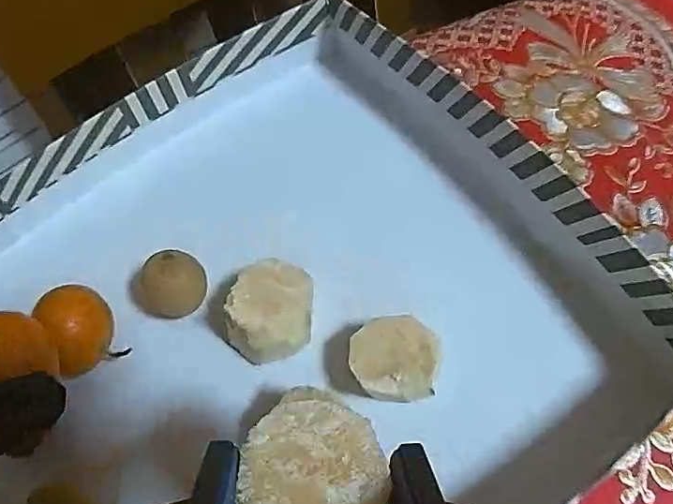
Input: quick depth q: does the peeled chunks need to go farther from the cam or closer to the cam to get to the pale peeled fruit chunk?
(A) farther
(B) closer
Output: B
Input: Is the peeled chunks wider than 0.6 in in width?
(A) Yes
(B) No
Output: A
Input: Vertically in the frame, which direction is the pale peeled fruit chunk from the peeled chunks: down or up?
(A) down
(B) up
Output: A
